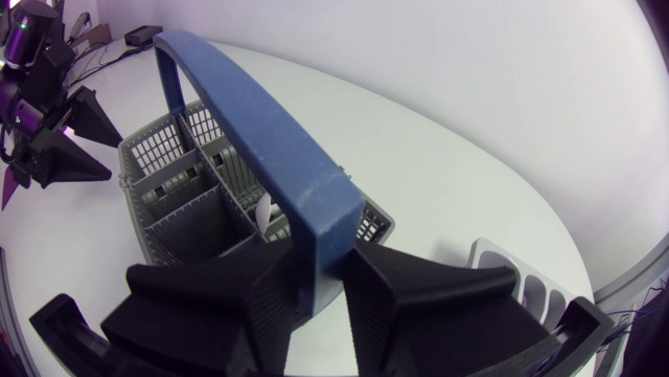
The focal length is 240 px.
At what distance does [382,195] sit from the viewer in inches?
12.64

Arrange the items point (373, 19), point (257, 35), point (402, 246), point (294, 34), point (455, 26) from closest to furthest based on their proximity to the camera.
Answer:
point (402, 246)
point (455, 26)
point (373, 19)
point (294, 34)
point (257, 35)

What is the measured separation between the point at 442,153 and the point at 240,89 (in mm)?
415

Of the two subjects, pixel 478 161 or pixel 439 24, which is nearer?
pixel 439 24

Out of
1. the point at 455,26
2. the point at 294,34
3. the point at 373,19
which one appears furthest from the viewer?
the point at 294,34

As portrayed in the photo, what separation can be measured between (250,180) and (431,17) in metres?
0.422

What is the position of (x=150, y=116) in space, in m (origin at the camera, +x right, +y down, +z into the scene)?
(-0.350, -0.119, 0.371)

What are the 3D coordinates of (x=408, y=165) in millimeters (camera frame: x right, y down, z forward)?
(133, -17, 363)

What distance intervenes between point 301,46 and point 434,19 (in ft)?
1.062

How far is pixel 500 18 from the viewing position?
0.861 feet

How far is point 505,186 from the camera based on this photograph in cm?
36.9

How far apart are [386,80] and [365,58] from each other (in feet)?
0.220

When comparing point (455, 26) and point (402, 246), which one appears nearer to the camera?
point (402, 246)

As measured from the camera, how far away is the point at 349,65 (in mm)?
502

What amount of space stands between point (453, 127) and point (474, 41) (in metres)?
0.198

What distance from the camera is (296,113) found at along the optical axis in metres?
0.412

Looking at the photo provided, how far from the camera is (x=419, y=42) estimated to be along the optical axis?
387mm

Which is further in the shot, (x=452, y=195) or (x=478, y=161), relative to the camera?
(x=478, y=161)

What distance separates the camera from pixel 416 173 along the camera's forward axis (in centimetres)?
35.7

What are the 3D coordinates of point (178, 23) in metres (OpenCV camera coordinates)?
(-0.590, -0.615, 0.673)

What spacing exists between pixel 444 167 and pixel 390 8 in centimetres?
32.1

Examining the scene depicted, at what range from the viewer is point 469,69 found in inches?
14.34

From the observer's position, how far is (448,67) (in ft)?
1.272
